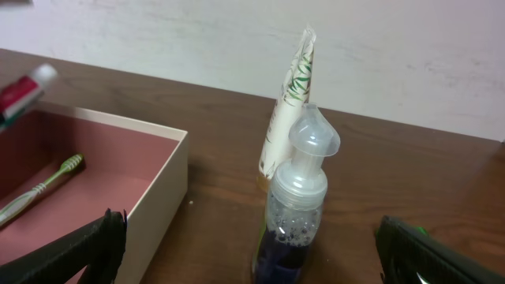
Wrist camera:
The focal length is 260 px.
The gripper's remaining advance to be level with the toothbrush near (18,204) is 5in.
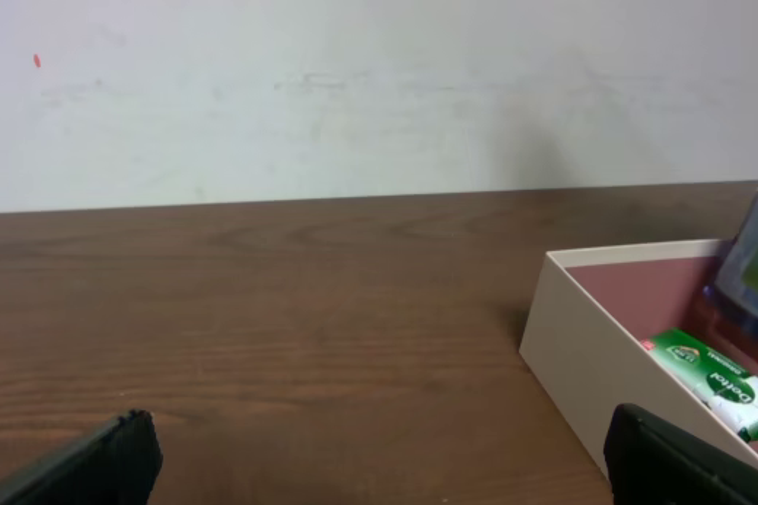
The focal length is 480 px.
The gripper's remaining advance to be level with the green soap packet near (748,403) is 6in.
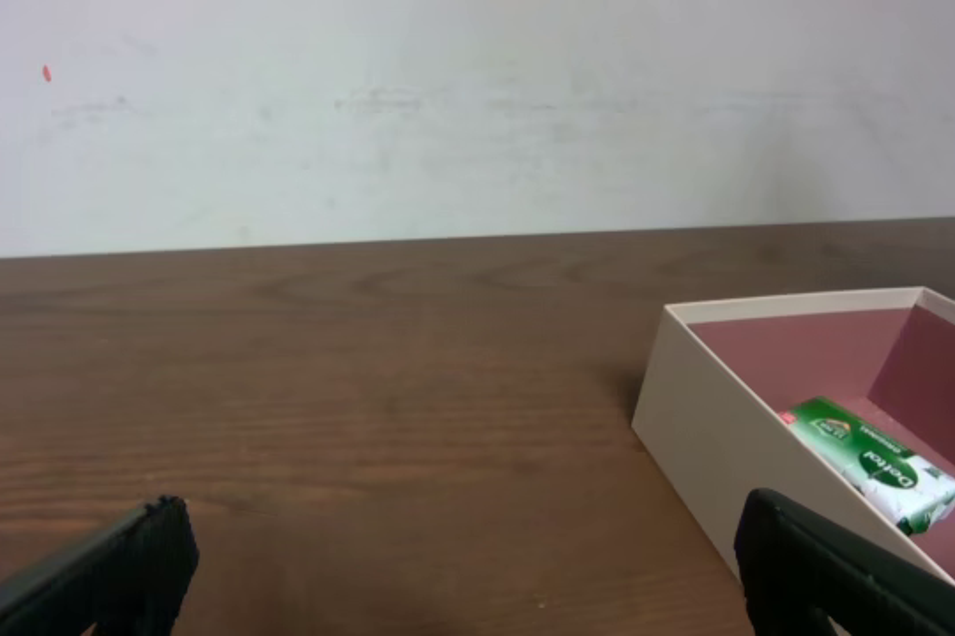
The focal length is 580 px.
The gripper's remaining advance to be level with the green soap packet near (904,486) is 6in.
